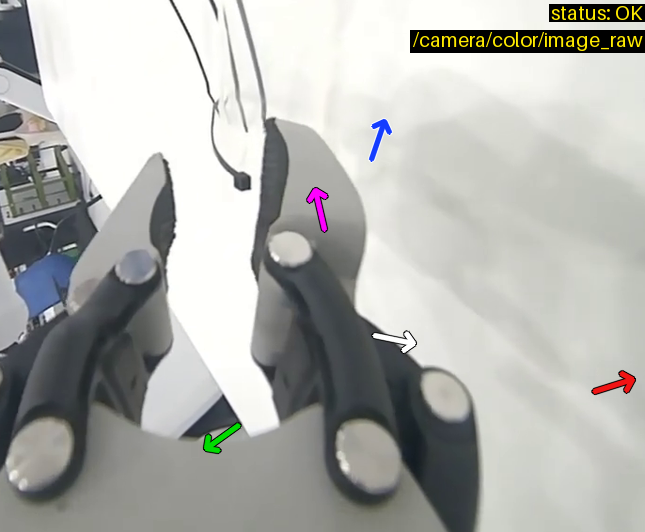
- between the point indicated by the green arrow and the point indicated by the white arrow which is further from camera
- Probably the point indicated by the white arrow.
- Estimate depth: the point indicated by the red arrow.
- Estimated at 0.121 metres.
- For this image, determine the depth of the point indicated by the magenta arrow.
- Roughly 0.097 metres from the viewpoint.
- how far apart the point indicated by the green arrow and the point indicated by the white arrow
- Somewhere around 0.111 metres.
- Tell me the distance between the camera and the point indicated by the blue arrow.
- About 0.137 metres from the camera.
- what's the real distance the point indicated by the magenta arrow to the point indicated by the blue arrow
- Around 0.054 metres, point to point.
